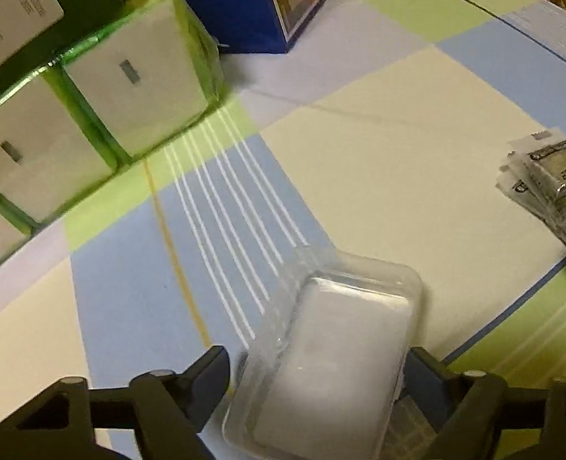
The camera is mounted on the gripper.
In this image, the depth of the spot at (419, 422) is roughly 14.6cm.
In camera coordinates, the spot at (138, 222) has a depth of 24.2cm.
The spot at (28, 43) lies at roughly 18.4cm from the camera.
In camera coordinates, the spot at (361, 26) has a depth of 30.0cm.
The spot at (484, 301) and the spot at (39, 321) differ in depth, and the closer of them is the spot at (484, 301).
